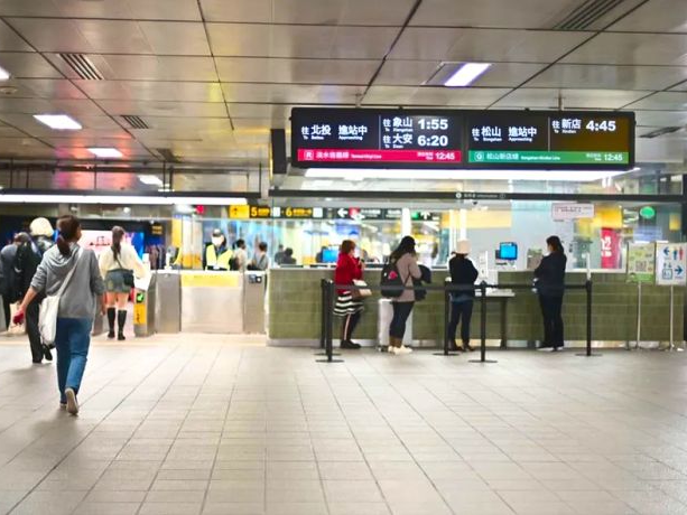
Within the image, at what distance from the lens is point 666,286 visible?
43.5ft

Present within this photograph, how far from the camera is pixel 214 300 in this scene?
584 inches

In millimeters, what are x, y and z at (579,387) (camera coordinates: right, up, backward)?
(2472, -1365, -8996)

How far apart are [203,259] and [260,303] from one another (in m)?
4.90

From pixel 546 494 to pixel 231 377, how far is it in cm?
516

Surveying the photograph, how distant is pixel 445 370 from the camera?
1030 centimetres

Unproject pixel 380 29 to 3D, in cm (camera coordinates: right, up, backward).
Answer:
(32, 197, -746)

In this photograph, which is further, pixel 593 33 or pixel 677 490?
pixel 593 33

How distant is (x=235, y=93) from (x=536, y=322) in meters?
5.85

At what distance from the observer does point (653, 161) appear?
15470 millimetres

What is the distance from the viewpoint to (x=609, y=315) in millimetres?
13174

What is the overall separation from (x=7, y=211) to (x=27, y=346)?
490 inches

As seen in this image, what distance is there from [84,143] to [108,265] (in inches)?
103

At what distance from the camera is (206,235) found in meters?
20.7

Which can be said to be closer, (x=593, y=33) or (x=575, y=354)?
(x=593, y=33)

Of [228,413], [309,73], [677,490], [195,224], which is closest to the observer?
[677,490]

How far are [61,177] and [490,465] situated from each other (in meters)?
13.8

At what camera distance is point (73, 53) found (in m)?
8.42

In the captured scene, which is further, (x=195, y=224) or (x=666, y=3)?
(x=195, y=224)

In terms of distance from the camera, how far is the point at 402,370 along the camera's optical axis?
10253 millimetres

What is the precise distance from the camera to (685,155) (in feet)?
47.9

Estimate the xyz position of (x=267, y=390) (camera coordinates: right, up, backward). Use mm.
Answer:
(-757, -1320, -8620)

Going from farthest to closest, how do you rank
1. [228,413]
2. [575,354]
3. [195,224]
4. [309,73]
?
[195,224], [575,354], [309,73], [228,413]
